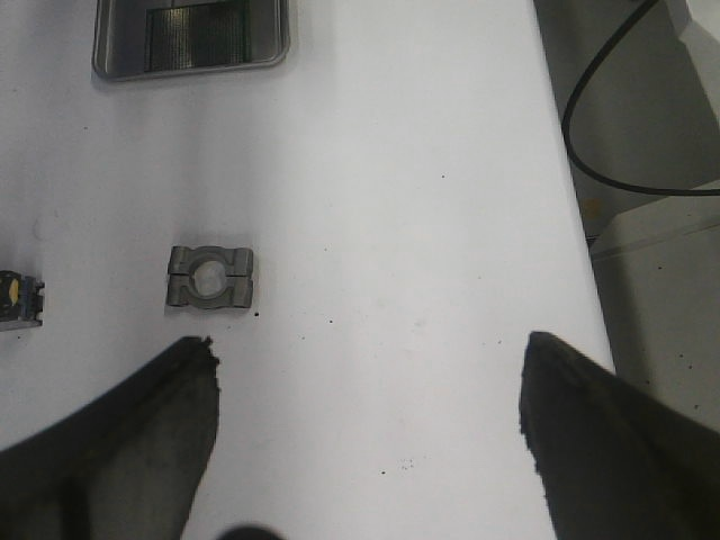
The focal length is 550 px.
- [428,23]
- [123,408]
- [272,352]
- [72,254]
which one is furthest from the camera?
[428,23]

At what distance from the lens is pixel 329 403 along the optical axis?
33.0cm

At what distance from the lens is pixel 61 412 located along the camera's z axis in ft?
1.115

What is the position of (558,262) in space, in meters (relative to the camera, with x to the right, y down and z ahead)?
(0.123, 0.011, 0.345)

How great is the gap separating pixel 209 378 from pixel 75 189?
0.331 meters

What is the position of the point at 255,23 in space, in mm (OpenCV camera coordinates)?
(-78, -164, 411)

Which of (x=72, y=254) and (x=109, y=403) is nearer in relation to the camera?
(x=109, y=403)

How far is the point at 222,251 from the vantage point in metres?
0.352

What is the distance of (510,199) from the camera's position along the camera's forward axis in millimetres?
360

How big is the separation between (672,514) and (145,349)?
1.084 ft

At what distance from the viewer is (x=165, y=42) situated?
0.412 meters

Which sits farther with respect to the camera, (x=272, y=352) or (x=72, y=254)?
(x=72, y=254)

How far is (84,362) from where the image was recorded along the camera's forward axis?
34.7cm

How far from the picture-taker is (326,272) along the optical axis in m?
0.354

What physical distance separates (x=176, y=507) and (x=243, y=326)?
0.256 meters

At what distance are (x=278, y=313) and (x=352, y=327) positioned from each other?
0.158 feet

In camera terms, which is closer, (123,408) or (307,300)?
(123,408)

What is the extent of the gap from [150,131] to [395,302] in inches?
8.37

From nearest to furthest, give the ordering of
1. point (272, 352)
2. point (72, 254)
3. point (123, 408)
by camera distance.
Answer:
1. point (123, 408)
2. point (272, 352)
3. point (72, 254)

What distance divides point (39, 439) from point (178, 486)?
29mm

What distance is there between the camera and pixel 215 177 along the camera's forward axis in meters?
0.379

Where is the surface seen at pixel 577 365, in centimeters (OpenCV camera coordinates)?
(3.7, 2.1, 9.6)

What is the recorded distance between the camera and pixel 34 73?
415 mm
